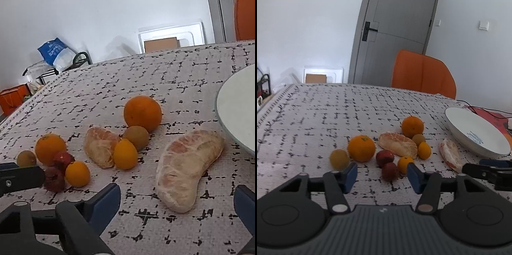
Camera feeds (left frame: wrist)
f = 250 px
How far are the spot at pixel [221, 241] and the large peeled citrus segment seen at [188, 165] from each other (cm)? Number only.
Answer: 7.2
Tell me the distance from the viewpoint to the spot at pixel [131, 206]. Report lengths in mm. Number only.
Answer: 200
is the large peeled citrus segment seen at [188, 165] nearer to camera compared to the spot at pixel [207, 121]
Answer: Yes.
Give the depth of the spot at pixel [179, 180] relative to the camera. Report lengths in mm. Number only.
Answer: 188
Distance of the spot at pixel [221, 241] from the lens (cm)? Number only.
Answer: 14.5
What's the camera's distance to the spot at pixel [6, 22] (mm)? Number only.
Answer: 2095
